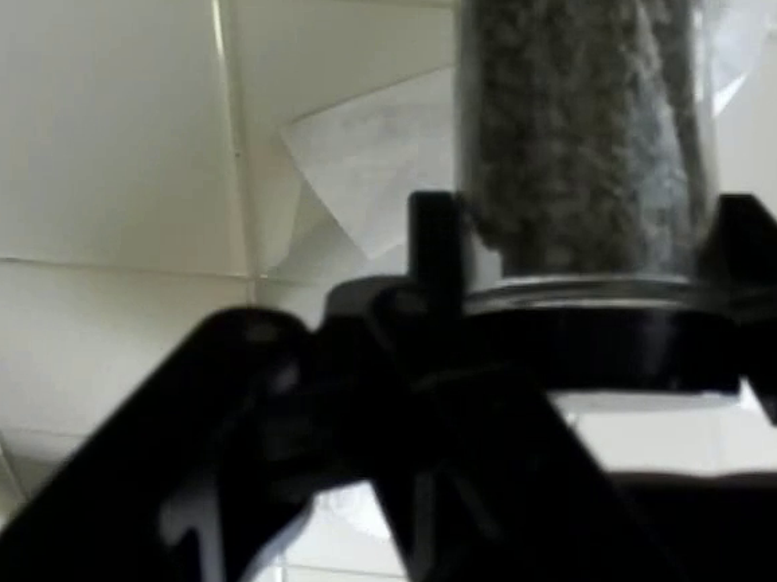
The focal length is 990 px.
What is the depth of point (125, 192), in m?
0.39
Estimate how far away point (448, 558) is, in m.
0.09
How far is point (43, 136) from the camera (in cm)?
37.1
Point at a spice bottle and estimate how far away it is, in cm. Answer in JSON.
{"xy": [585, 67], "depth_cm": 13.9}
